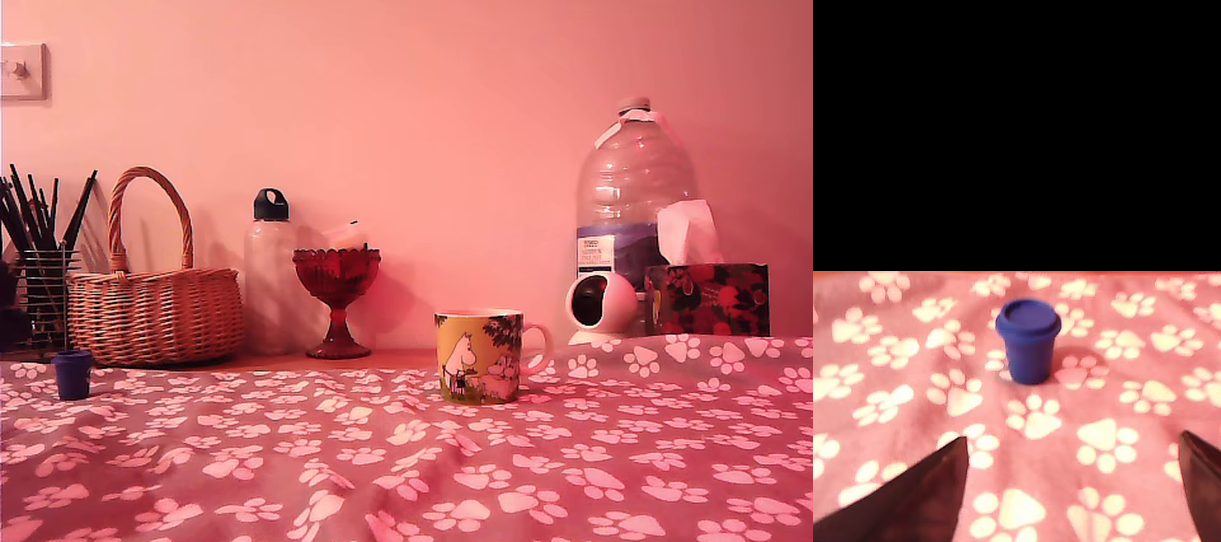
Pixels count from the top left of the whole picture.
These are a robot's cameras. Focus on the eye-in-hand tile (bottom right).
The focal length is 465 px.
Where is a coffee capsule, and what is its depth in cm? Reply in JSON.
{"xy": [1028, 339], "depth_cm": 24.4}
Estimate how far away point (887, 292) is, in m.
0.336
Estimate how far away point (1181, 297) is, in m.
0.352
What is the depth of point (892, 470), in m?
0.218
